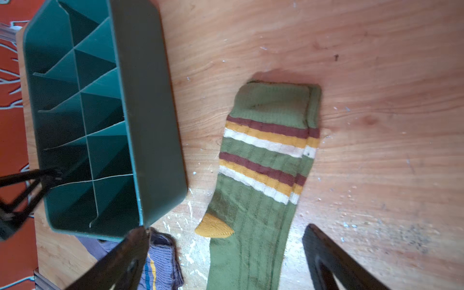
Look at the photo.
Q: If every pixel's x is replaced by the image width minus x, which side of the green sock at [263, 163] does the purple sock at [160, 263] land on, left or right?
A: right
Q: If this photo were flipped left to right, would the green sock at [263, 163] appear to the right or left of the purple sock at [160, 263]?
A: left
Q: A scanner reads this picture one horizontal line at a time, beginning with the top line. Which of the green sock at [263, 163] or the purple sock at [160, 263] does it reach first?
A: the green sock
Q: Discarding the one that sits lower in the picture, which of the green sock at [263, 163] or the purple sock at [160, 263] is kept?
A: the green sock
